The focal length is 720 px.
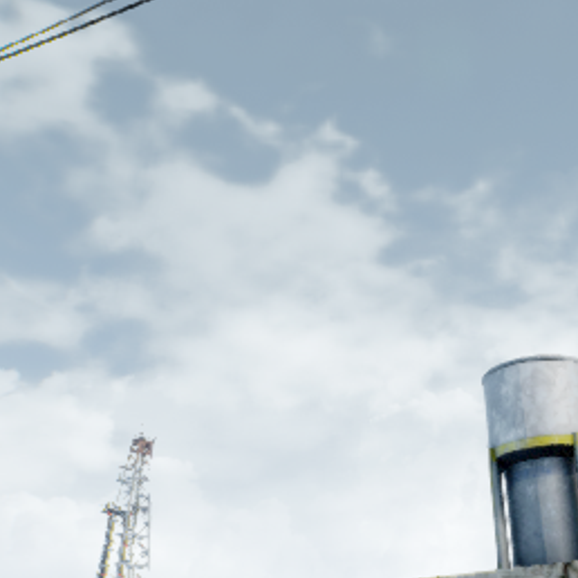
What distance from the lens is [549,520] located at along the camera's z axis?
22564 millimetres

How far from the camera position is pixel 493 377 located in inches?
1010

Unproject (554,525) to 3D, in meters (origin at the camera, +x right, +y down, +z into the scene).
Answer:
(8.92, 8.09, 22.44)

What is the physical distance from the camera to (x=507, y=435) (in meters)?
24.3

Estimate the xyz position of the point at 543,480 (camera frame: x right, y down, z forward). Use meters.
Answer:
(8.82, 6.82, 23.20)

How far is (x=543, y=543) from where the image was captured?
73.5 feet

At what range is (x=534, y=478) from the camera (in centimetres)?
2341

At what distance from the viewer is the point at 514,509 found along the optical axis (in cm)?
2382

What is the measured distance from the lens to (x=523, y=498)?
23.5m

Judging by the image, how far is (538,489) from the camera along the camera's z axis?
23.2 metres

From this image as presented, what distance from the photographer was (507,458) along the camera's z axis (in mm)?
24268
